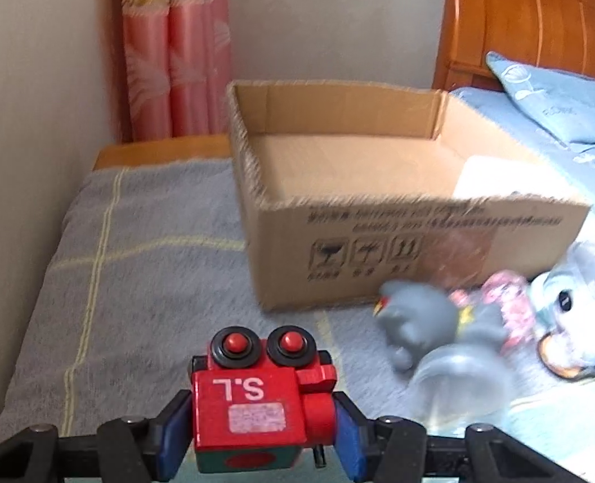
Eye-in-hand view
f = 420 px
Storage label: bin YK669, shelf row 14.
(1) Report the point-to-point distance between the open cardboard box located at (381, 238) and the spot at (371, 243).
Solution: 6mm.
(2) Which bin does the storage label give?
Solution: YK669
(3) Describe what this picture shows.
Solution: A robot gripper is in front of an open container on a grey blanket, with several small toys and a clear plastic cup to the right and a bed with a blue pillow behind.
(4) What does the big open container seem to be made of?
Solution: Cardboard
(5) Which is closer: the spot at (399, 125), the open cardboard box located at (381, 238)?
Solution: The open cardboard box located at (381, 238).
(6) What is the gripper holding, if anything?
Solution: A red toy with black wheels
